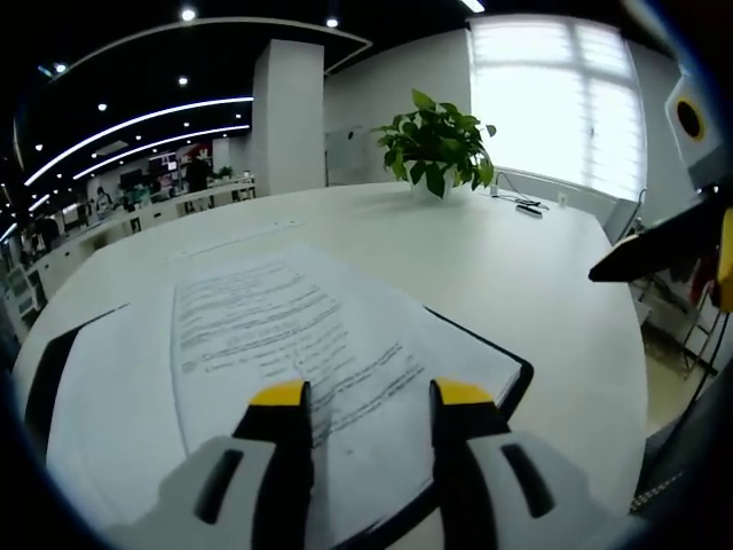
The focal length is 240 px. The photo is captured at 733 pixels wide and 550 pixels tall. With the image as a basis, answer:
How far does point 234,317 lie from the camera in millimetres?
171

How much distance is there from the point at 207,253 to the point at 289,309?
26.1 cm

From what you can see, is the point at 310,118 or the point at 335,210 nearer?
the point at 335,210

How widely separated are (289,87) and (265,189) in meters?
1.269

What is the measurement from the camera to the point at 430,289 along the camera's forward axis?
231mm

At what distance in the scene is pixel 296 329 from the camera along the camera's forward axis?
0.162 metres

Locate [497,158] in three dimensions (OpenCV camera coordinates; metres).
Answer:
(1.203, -1.089, 1.838)

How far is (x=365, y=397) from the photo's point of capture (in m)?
0.112

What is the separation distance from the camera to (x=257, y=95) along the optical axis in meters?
2.122

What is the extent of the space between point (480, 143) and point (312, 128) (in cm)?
248.6

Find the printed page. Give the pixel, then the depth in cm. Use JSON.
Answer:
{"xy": [286, 327], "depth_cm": 16.4}

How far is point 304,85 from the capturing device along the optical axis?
2104 millimetres

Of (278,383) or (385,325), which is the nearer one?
(278,383)

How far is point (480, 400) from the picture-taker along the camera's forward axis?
0.078m

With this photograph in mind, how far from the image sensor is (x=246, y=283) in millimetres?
222

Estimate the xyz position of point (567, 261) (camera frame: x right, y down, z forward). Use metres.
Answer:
(0.331, -0.022, 0.302)

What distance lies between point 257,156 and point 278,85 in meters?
0.920

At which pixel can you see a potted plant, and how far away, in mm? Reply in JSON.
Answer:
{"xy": [441, 143], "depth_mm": 536}

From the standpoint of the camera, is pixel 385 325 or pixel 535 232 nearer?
pixel 385 325
